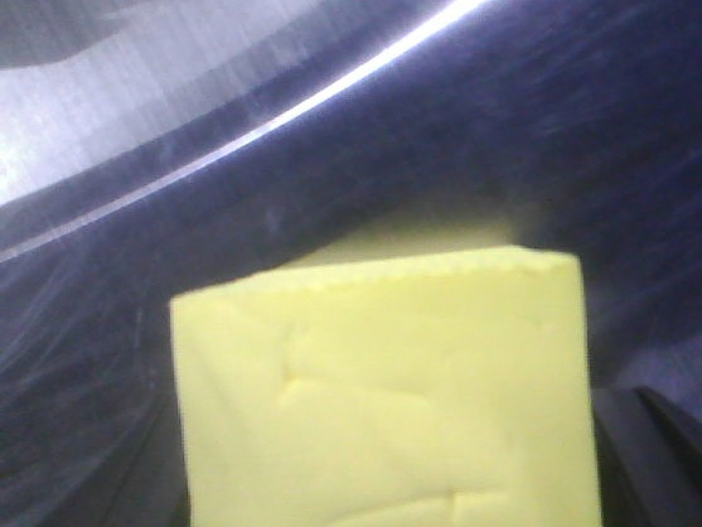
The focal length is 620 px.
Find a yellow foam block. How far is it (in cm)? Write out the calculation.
Location: (387, 420)
Endpoints: (186, 447), (589, 414)
Size in the image = √((589 − 186)² + (447 − 414)²) = 404 px
True size ≈ 5.3 cm
Depth = focal length × true size ÷ size in the image = 620 × 5.3 ÷ 404 = 8.1 cm
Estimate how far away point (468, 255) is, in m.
0.09
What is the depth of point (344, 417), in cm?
7.9
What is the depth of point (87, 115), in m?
0.14
